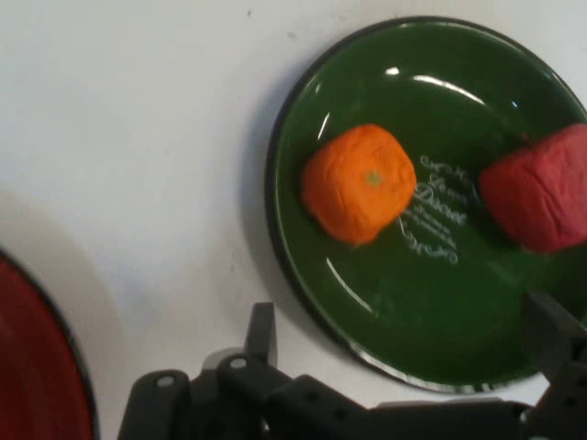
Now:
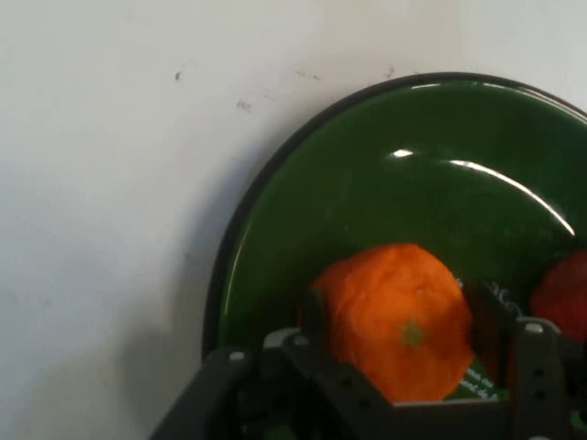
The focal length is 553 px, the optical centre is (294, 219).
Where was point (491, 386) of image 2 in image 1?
[447, 229]
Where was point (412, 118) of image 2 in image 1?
[405, 47]
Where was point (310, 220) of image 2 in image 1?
[332, 113]
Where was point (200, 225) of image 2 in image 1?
[260, 112]
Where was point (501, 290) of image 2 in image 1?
[461, 171]
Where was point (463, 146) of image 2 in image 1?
[441, 70]
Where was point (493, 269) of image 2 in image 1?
[456, 156]
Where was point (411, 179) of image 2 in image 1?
[403, 91]
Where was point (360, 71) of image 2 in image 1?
[373, 15]
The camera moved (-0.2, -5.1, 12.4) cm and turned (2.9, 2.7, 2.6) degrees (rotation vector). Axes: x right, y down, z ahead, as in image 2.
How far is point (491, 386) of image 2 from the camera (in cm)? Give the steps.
In image 1: (447, 229)
Lens distortion: small
With the camera's turn undone = (447, 229) rotated by (-2.9, -2.7, -2.6) degrees = (420, 250)
Parallax in y = 250 - 386 = -136 px
Pixels from centre = 250 - 219 = 31 px
Depth = (focal length * move down - pixels from centre * move ahead) / parallax = (553 * (-5.1) - 31 * 12.4) / (-136) = (-2820.3 - 384.4) / (-136) = -3204.7 / (-136) = 23.6 cm
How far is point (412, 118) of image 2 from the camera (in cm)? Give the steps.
In image 1: (405, 47)
Lens distortion: small
With the camera's turn undone = (405, 47) rotated by (-2.9, -2.7, -2.6) degrees = (370, 74)
Parallax in y = 74 - 118 = -44 px
Pixels from centre = 74 - 219 = -145 px
Depth = (focal length * move down - pixels from centre * move ahead) / parallax = (553 * (-5.1) - (-145) * 12.4) / (-44) = (-2820.3 - (-1798)) / (-44) = -1022.3 / (-44) = 23.2 cm
